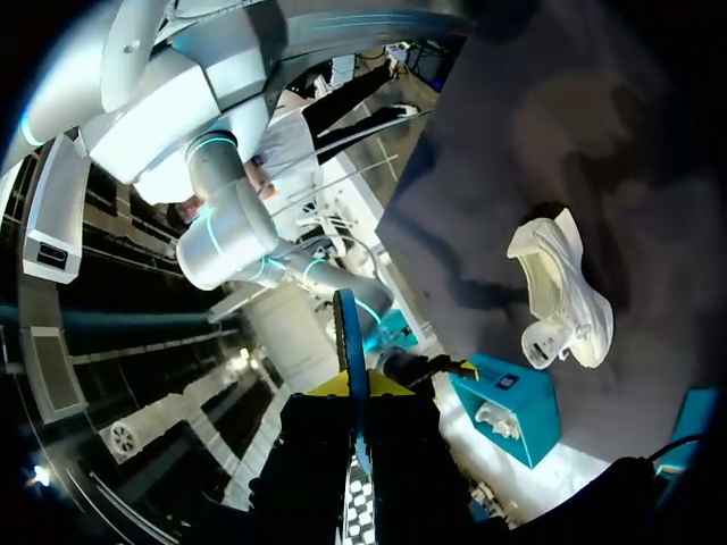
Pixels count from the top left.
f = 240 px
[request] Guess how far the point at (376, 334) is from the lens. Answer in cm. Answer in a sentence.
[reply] The scene depth at the point at (376, 334) is 55.2 centimeters.
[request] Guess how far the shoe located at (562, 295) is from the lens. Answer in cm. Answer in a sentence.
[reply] The scene depth at the shoe located at (562, 295) is 23.1 centimeters.
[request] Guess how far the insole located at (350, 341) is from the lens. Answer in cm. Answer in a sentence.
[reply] The scene depth at the insole located at (350, 341) is 10.1 centimeters.
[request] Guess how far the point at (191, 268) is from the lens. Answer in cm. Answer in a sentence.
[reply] The scene depth at the point at (191, 268) is 33.0 centimeters.
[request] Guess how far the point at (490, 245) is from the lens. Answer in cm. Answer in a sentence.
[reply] The scene depth at the point at (490, 245) is 47.0 centimeters.
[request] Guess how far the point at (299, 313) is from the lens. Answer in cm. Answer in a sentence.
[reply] The scene depth at the point at (299, 313) is 687.0 centimeters.
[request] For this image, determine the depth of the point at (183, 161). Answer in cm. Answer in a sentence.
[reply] From the viewpoint of this photo, the point at (183, 161) is 37.5 centimeters away.
